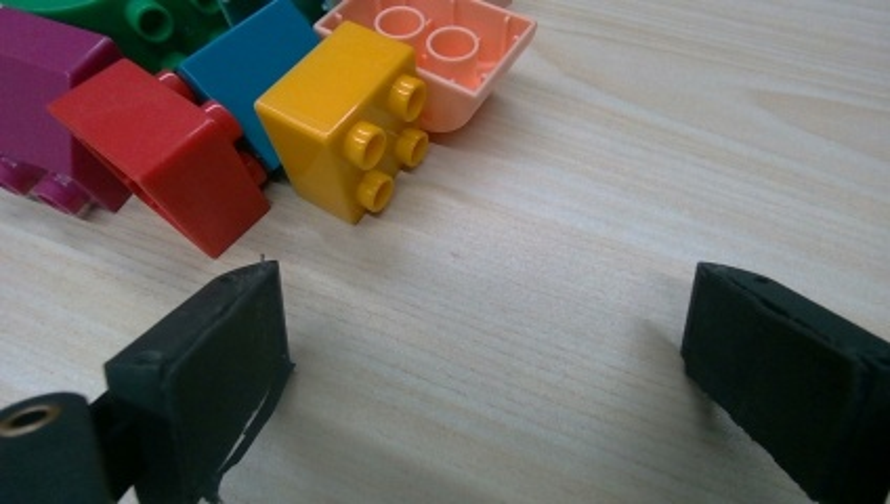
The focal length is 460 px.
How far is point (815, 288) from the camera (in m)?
0.107
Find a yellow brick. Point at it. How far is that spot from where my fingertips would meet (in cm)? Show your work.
Where the fingertips would meet: at (480, 278), depth ≈ 11.2 cm
Yellow brick: at (336, 116), depth ≈ 8.9 cm
Forward = object depth − fingertip depth = 8.9 − 11.2 = -2.3 cm
Right of the fingertips ≈ -3.0 cm
Down from the fingertips ≈ -3.3 cm
Straight-line distance = √(forward² + right² + down²) = √((-2.3)² + (-3.0)² + (-3.3)²) = 5.0 cm
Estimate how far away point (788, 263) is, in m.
0.110
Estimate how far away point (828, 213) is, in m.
0.117
